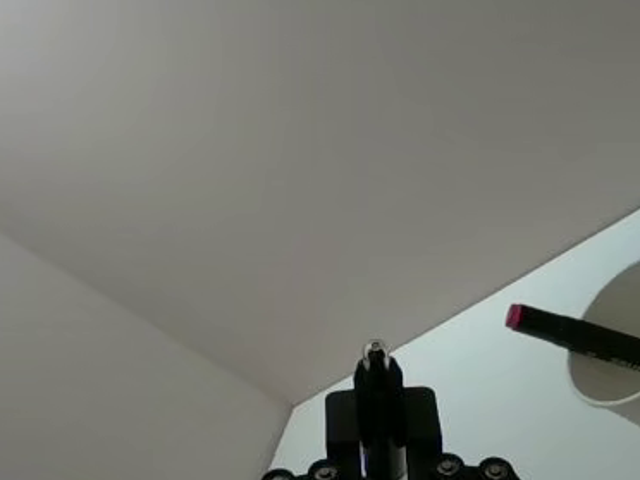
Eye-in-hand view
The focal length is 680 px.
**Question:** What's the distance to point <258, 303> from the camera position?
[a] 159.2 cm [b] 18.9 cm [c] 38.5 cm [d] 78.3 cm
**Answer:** d

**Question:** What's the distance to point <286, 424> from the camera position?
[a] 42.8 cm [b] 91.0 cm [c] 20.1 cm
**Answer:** b

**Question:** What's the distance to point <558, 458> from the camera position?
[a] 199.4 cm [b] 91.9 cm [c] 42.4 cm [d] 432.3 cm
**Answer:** c

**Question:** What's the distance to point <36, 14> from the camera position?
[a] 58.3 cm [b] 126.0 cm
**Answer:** a

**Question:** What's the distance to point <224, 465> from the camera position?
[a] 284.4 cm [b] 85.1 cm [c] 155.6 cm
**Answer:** b

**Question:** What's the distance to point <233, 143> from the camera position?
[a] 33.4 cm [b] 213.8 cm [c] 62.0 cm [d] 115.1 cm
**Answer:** c

